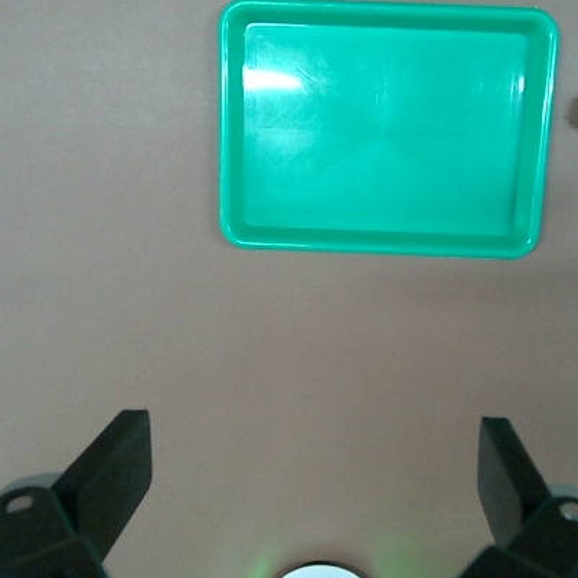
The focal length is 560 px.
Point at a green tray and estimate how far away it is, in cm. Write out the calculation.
Pixel: (385, 127)
Edges: (221, 121), (548, 134)
Size in pixels = √((548 - 221)² + (134 - 121)²) = 327 px
True size ≈ 33.5 cm
Depth = focal length × true size / size in pixels = 560 × 33.5 / 327 = 57.4 cm
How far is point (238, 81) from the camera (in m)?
0.58
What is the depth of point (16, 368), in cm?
64.6
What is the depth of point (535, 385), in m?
0.65
